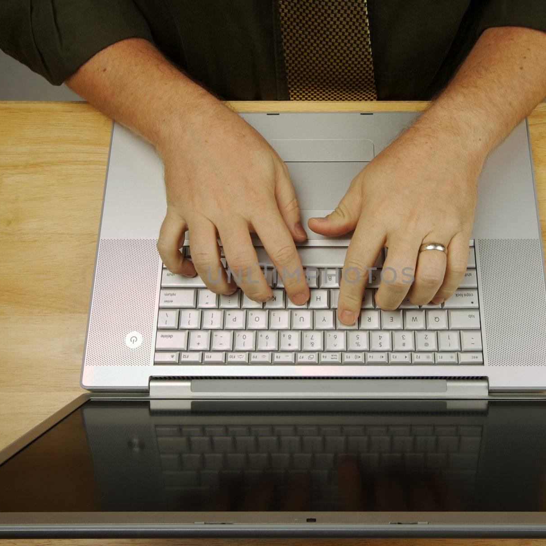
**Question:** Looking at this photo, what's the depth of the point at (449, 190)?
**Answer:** 18.3 in

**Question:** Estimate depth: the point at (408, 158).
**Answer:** 18.6 in

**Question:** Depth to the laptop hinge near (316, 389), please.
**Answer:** 18.0 in

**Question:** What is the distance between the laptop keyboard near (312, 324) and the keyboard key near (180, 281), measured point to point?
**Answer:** 4.8 in

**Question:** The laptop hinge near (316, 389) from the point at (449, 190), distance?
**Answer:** 7.9 in

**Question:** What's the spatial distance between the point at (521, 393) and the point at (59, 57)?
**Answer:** 20.4 in

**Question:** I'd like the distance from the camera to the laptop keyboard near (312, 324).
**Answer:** 18.5 in

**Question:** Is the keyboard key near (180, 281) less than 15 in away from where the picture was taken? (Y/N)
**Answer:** N

